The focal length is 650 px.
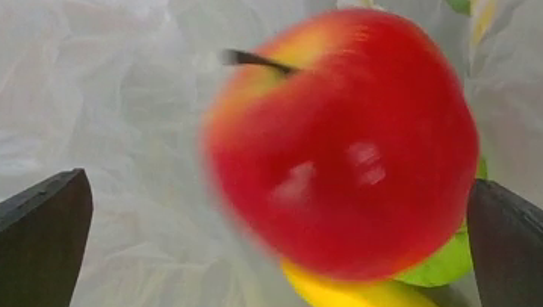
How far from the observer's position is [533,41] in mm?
270

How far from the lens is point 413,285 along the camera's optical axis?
285mm

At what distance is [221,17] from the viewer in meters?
0.350

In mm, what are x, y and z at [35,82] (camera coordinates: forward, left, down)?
(422, 150, -46)

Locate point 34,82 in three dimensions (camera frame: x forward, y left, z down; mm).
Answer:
(423, 151, -46)

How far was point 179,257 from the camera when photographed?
368 millimetres

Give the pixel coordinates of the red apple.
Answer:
[339,142]

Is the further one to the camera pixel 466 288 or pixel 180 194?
pixel 180 194

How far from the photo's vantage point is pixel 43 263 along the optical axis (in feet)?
0.415

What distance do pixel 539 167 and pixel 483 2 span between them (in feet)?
0.248

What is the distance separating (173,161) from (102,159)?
54 mm

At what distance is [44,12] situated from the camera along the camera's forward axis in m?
0.416

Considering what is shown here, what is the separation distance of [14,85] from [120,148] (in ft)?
0.329

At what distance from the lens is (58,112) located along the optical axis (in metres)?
0.412

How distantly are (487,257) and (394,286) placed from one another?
6.22 inches

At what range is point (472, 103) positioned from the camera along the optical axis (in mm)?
284
